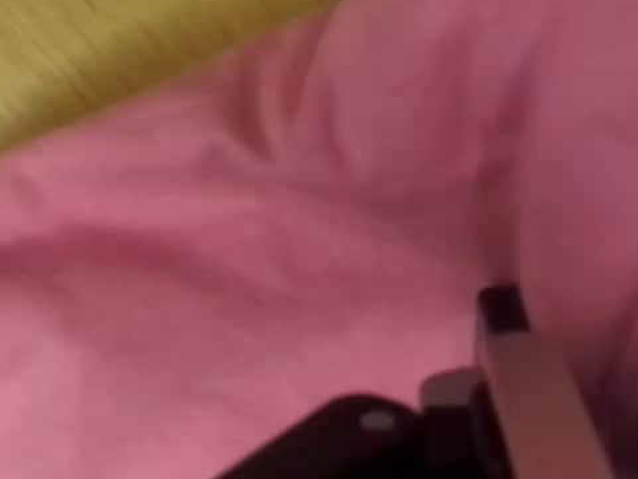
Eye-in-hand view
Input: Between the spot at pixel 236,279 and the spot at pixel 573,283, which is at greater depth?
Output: Checking the spot at pixel 236,279 against the spot at pixel 573,283, the farther from the camera turns out to be the spot at pixel 236,279.
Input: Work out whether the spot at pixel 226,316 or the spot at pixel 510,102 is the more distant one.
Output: Of the spot at pixel 226,316 and the spot at pixel 510,102, the one farther from the camera is the spot at pixel 226,316.
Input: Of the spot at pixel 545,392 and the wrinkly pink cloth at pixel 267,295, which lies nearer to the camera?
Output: In the comparison between the spot at pixel 545,392 and the wrinkly pink cloth at pixel 267,295, the closer to the camera is the spot at pixel 545,392.
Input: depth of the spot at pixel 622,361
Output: Along the camera's viewing axis, the spot at pixel 622,361 is 14.5 cm out.
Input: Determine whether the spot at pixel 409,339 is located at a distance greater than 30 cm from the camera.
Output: No.
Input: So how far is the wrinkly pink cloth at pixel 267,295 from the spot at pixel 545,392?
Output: From the wrinkly pink cloth at pixel 267,295 to the spot at pixel 545,392 it is 7.5 cm.
